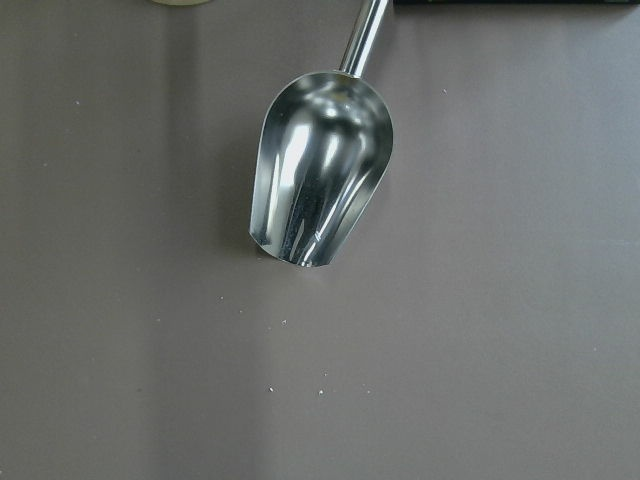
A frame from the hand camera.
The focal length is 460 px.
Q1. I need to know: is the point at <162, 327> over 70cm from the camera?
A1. no

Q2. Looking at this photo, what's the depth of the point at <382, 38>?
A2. approximately 37.9cm

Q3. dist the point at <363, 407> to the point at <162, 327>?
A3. approximately 17.4cm

